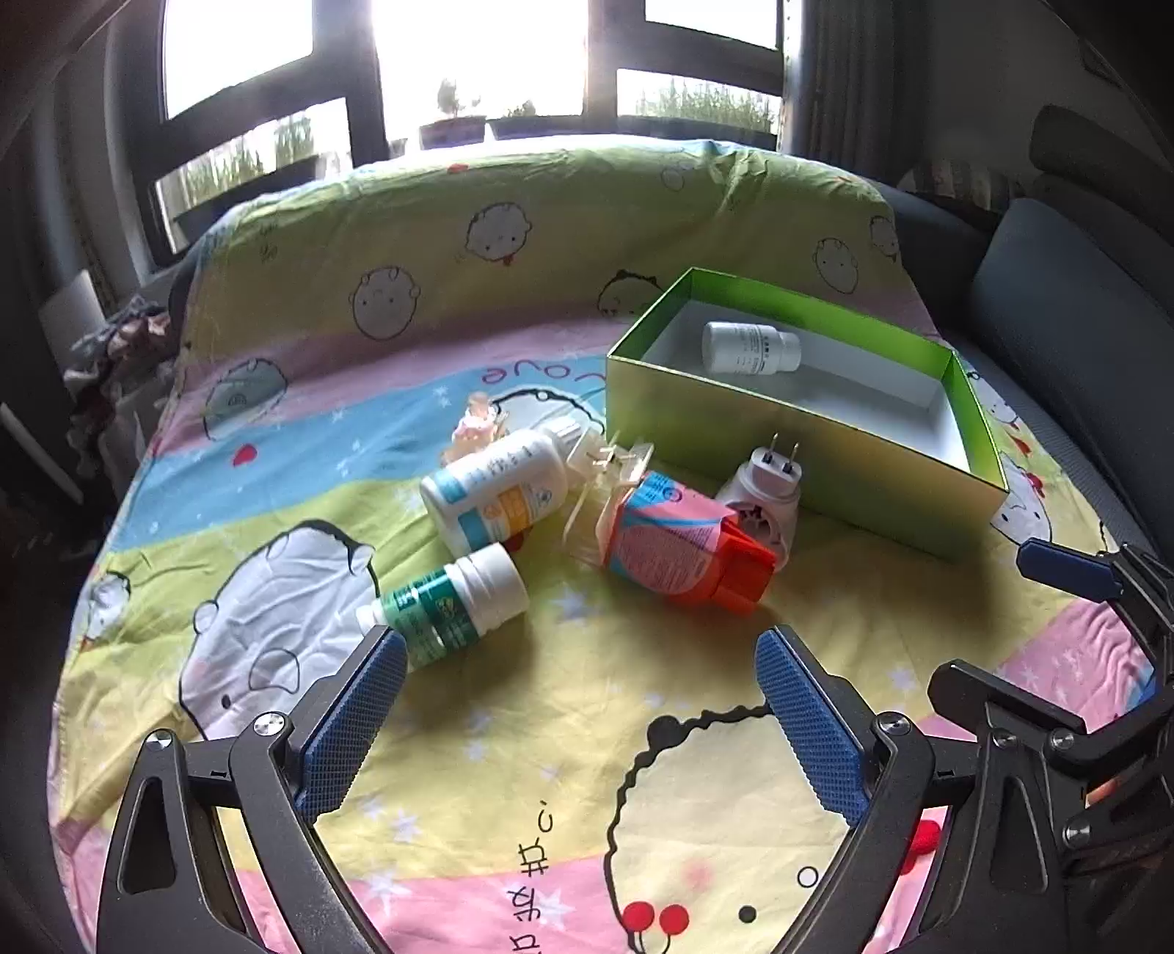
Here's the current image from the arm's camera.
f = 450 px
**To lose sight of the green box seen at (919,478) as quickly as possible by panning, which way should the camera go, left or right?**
left

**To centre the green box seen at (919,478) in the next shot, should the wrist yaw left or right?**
right

